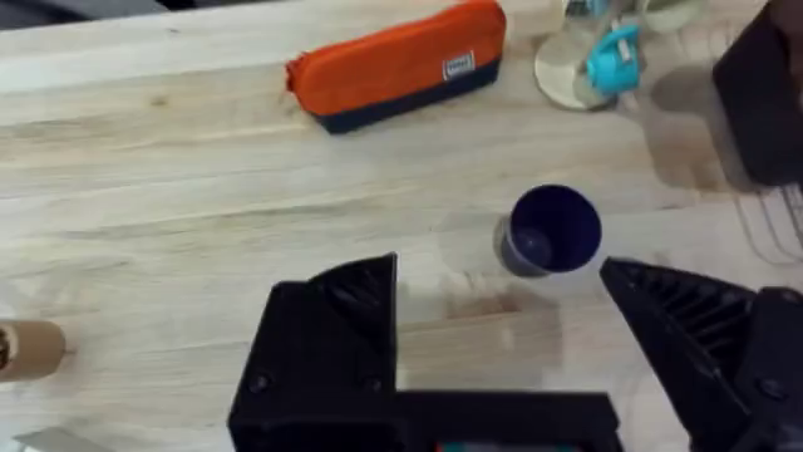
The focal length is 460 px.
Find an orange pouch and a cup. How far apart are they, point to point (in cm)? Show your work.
Orange pouch: at (374, 75), depth ≈ 46.6 cm
Cup: at (553, 231), depth ≈ 45.9 cm
Gap in the image plane ≈ 24.1 cm
Depth gap = 46.6 − 45.9 = 0.7 cm
Total distance = √(gap in the image plane² + depth gap²) = √(24.1² + 0.7²) = 24.1 cm
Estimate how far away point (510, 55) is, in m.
0.54
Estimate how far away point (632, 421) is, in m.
0.44
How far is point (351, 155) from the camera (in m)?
0.52
